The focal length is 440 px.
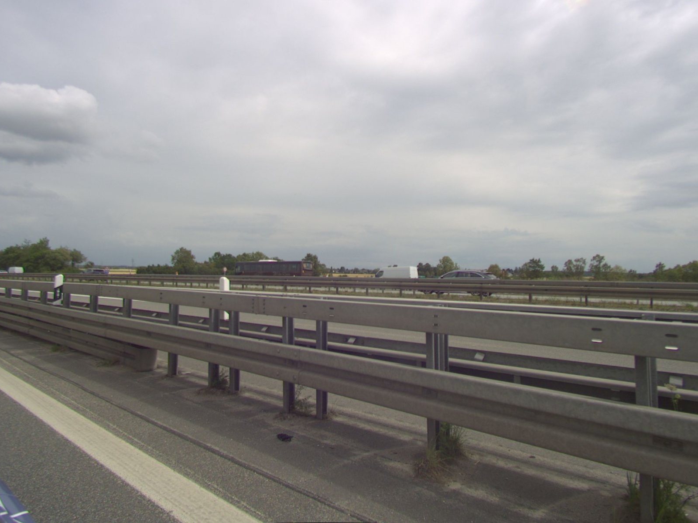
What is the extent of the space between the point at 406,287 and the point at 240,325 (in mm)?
11411

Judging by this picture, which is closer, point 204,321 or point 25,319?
point 25,319

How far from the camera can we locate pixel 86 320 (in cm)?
645

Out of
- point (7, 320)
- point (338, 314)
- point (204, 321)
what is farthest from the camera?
point (338, 314)

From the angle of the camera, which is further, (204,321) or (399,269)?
(399,269)

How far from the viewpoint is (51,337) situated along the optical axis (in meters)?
8.06

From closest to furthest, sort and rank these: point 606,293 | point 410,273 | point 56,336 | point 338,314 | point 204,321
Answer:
point 56,336 < point 204,321 < point 338,314 < point 606,293 < point 410,273

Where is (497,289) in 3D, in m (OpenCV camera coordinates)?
(6.20, 1.13, 18.52)

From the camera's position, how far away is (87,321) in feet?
21.5

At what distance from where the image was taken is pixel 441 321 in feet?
39.3

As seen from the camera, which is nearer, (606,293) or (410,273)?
(606,293)

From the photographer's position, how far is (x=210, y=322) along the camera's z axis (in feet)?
38.7

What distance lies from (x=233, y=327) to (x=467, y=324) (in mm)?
6099

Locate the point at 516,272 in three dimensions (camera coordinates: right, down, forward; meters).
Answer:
(8.85, 0.54, 23.40)

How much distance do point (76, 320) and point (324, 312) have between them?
8303 millimetres

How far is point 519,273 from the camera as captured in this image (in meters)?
23.1

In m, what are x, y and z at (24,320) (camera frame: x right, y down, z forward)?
(-6.83, 1.22, 8.88)

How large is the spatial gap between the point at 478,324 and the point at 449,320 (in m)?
0.91

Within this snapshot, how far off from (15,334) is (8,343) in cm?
119

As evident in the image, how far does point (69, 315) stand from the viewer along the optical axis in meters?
7.01

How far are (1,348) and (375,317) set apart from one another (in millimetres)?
9022

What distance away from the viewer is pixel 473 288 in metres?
19.1

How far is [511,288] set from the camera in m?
18.1
